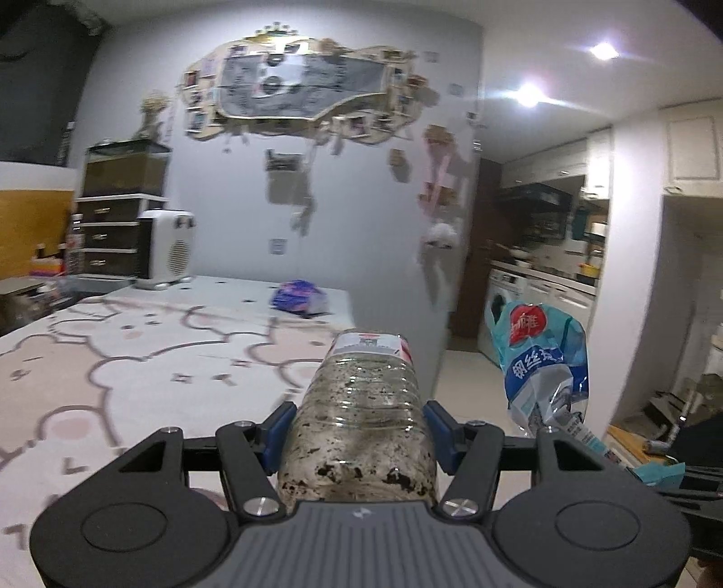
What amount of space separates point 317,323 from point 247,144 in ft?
2.700

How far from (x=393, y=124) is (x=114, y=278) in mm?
1120

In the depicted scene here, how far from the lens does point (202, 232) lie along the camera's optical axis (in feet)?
3.719

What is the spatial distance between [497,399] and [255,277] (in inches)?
71.99

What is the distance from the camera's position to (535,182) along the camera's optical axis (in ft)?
8.108

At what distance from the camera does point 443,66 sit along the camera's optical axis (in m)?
0.986

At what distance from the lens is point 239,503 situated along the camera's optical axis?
2.41 inches

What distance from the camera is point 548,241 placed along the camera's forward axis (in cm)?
288.8

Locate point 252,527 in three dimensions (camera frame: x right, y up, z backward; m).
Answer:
(-0.020, -0.037, -0.053)

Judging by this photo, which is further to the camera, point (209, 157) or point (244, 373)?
point (209, 157)

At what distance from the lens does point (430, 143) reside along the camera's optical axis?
3.528ft

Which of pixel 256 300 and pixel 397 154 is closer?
pixel 256 300

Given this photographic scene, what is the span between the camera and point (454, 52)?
96.6cm

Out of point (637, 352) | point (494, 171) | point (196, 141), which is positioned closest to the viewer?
point (196, 141)

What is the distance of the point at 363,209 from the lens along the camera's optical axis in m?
1.147

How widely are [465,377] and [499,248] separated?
4.941 feet

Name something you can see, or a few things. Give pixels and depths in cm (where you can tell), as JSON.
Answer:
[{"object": "clear plastic bottle", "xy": [362, 407]}, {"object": "purple packet", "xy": [298, 302], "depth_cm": 78.7}, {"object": "grey wall", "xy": [362, 226], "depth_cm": 116.5}, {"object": "white heater", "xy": [165, 249], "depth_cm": 85.1}]

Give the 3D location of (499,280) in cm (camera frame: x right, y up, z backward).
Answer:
(128.7, 46.2, -292.9)
